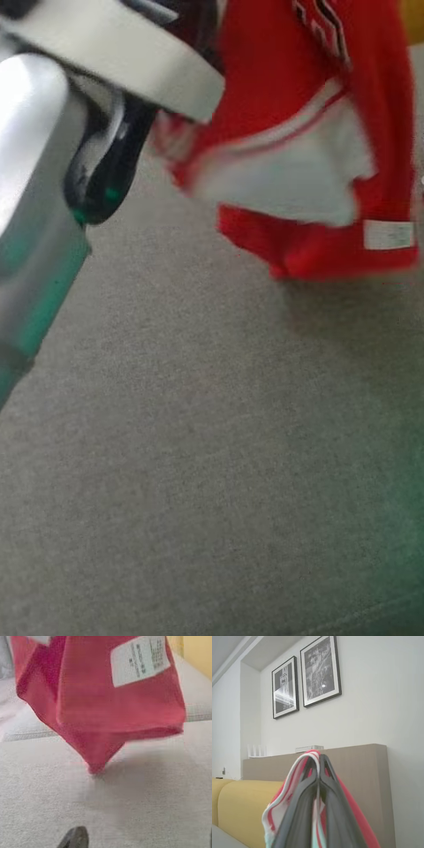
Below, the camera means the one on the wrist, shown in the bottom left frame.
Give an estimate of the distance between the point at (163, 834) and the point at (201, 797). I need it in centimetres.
around 6.1 centimetres
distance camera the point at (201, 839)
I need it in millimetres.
around 222 millimetres
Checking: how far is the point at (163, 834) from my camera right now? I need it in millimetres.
around 232 millimetres
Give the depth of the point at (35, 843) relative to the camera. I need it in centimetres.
around 24.6 centimetres
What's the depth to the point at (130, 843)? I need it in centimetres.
around 23.0 centimetres
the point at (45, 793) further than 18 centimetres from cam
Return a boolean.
true
